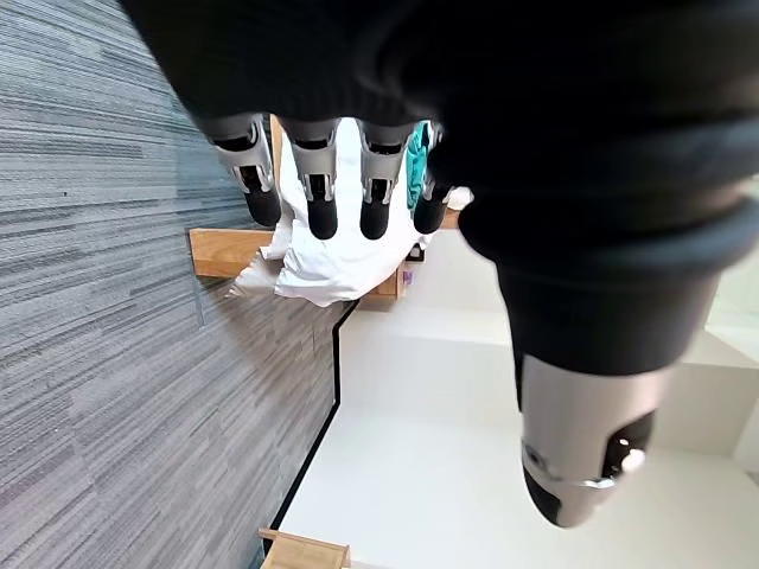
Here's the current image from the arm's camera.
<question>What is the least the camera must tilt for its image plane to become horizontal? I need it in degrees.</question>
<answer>76</answer>
